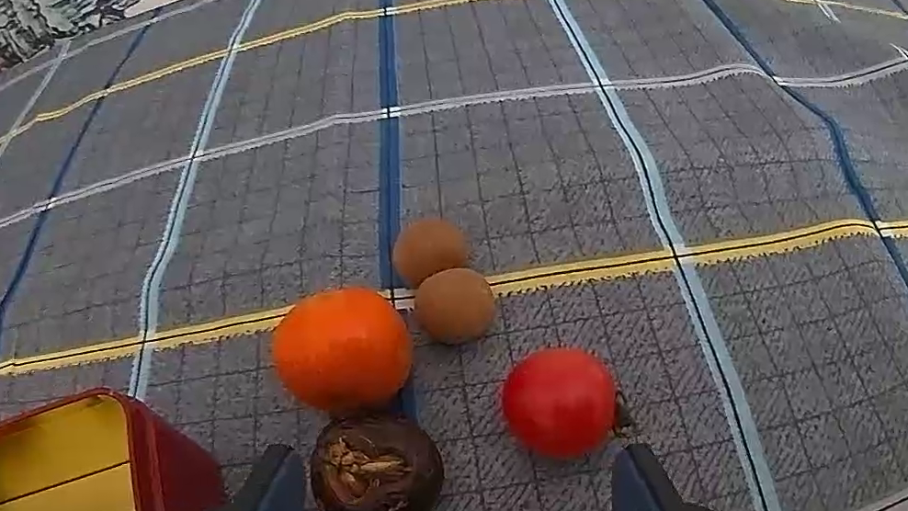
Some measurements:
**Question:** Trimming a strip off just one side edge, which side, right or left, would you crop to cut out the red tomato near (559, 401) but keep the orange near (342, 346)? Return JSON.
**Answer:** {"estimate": "right"}

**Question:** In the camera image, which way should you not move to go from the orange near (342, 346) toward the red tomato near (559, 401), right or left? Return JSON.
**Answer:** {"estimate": "left"}

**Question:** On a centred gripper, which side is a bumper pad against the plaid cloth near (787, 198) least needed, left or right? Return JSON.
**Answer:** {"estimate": "left"}

